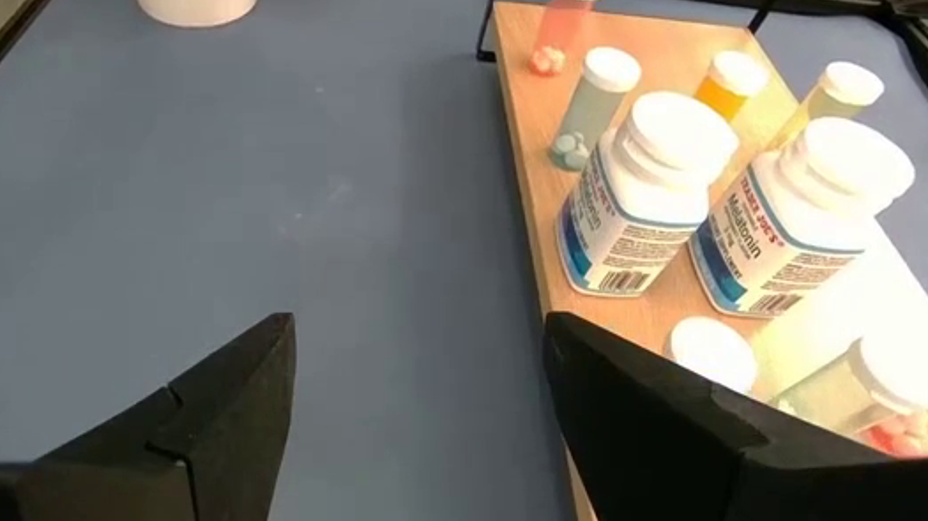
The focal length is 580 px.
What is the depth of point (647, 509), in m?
0.076
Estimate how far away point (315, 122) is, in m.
0.383
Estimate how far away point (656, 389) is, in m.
0.074
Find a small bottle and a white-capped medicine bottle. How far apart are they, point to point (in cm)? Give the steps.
Small bottle: at (608, 78), depth ~ 26.8 cm
White-capped medicine bottle: at (637, 205), depth ~ 21.8 cm
Difference across the image ~ 6.3 cm
Depth difference = 26.8 - 21.8 = 5.0 cm
Total distance = sqrt(difference across the image**2 + depth difference**2) = sqrt(6.3**2 + 5.0**2) = 8.0 cm
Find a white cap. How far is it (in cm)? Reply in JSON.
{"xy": [707, 348], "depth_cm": 18.1}
